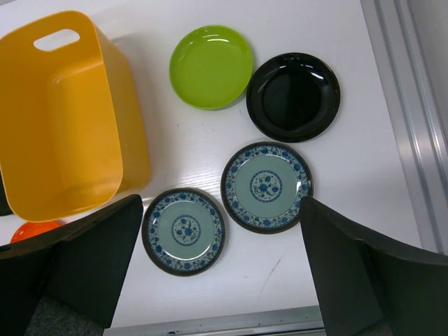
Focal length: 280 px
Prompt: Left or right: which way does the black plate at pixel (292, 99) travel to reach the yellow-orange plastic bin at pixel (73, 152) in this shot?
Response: left

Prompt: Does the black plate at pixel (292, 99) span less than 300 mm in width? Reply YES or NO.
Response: YES

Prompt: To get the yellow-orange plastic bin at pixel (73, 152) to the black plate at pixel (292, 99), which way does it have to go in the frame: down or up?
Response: up

